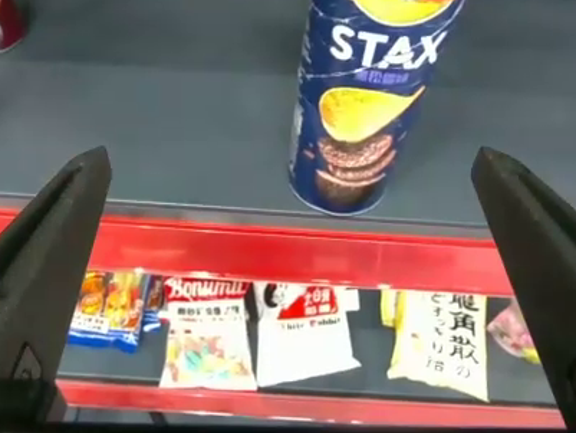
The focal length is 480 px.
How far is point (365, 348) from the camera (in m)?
0.67
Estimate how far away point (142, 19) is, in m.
0.45
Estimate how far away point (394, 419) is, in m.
0.64
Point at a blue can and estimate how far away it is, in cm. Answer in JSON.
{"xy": [384, 65], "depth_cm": 21.4}
